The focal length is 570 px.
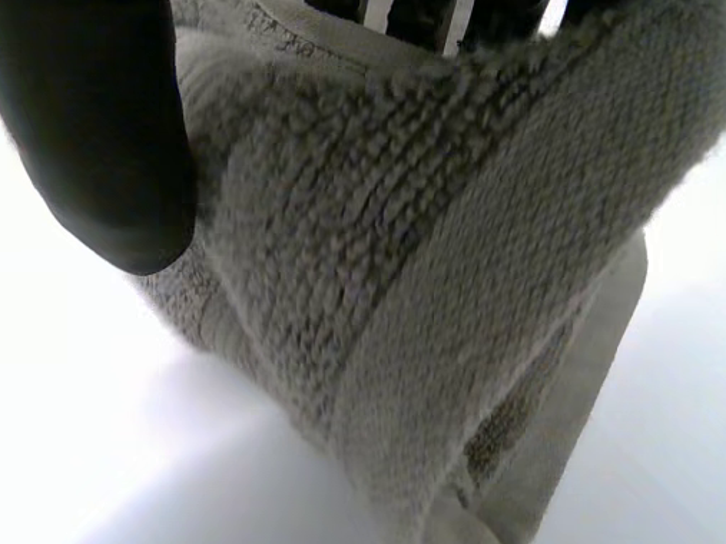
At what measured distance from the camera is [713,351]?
1.084 ft

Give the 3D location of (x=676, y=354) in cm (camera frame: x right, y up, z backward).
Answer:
(17.6, -4.6, -32.5)

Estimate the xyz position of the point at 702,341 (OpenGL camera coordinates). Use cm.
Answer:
(19.4, -4.0, -33.3)

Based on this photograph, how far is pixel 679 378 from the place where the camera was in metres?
0.318

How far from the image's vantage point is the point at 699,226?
1.231 ft

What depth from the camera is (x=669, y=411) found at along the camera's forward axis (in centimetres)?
30.7

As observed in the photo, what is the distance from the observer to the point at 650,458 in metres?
0.293

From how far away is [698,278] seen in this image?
0.355 m

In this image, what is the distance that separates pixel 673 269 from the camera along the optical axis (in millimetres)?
355

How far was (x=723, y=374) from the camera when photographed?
12.76 inches

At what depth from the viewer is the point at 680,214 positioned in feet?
1.242

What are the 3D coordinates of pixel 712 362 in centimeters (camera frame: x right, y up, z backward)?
(19.6, -5.1, -32.7)
